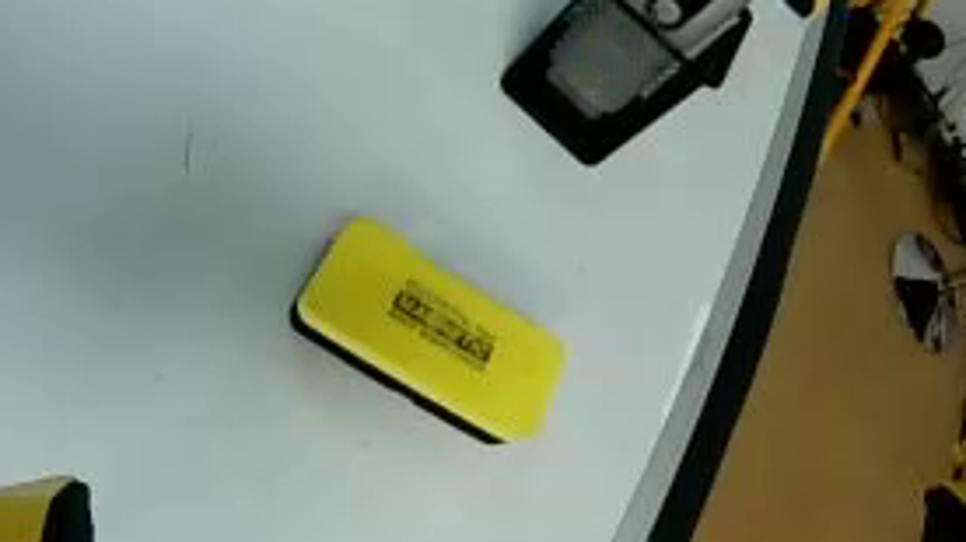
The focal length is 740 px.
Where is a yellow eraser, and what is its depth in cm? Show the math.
Pixel: (414, 326)
Edge pixels: (319, 263), (543, 407)
Size in pixels = √((543 - 319)² + (407 - 263)²) = 266 px
Physical size ≈ 10.5 cm
Distance = focal length · physical size / size in pixels = 740 · 10.5 / 266 = 29.2 cm
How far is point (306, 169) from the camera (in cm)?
31.8
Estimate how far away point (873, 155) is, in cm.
207.5
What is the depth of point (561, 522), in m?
0.303
